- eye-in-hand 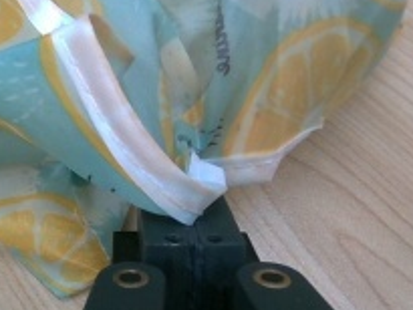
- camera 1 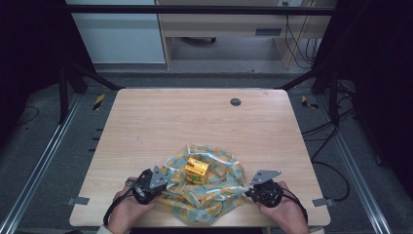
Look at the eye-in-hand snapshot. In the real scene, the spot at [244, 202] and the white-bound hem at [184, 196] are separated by 51 millimeters, point to point.
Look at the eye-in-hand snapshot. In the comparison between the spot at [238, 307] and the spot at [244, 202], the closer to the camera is the spot at [238, 307].
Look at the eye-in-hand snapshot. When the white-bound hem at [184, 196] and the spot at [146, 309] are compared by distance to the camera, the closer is the spot at [146, 309].
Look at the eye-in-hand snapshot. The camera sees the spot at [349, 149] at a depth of 146 millimeters.
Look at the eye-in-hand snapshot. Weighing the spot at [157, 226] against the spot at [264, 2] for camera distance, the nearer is the spot at [157, 226].
